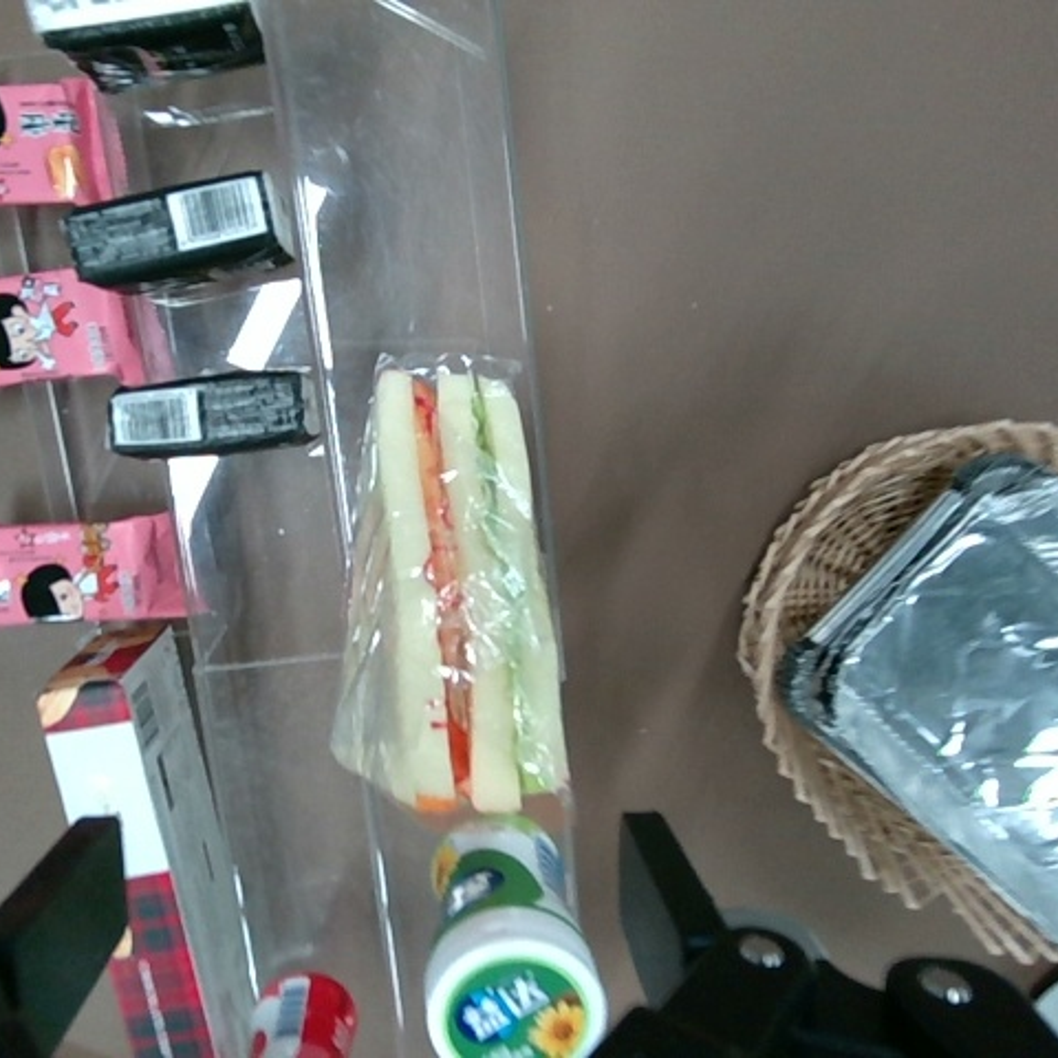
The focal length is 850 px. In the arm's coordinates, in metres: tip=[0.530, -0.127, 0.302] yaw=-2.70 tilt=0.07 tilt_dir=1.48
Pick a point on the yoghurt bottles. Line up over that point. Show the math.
Yoghurt bottles: pixel (512, 970)
Where the gripper would land: (407, 676)
Error right in the image: about 0.028 m
Error up in the image: about -0.097 m
Image right, in the arm's axes = (cos(yaw), sin(yaw)) = (cos(-2.70), sin(-2.70)) = (-0.904, -0.427)
Image up, in the arm's axes = (-sin(yaw), cos(yaw)) = (0.427, -0.904)
Move = error right * image right + error up * image up = 0.028 * (-0.904, -0.427) + (-0.097) * (0.427, -0.904) = (-0.067, 0.076) m
Goal = tip + move = (0.530, -0.127) + (-0.067, 0.076) = (0.463, -0.051) m
Distance to move = sqrt((-0.067)^2 + 0.076^2) = 0.101 m
Already lined up (within 0.02 m)? 0.101 >= 0.02, so no
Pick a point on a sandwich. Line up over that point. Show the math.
Sandwich: pixel (457, 596)
Where the gripper would land: (407, 676)
Error right in the image: about 0.013 m
Error up in the image: about 0.017 m
Image right, in the arm's axes = (cos(yaw), sin(yaw)) = (cos(-2.70), sin(-2.70)) = (-0.904, -0.427)
Image up, in the arm's axes = (-sin(yaw), cos(yaw)) = (0.427, -0.904)
Move = error right * image right + error up * image up = 0.013 * (-0.904, -0.427) + 0.017 * (0.427, -0.904) = (-0.004, -0.021) m
Goal = tip + move = (0.530, -0.127) + (-0.004, -0.021) = (0.526, -0.148) m
Distance to move = sqrt((-0.004)^2 + (-0.021)^2) = 0.021 m
Already lined up (within 0.02 m)? 0.021 >= 0.02, so no
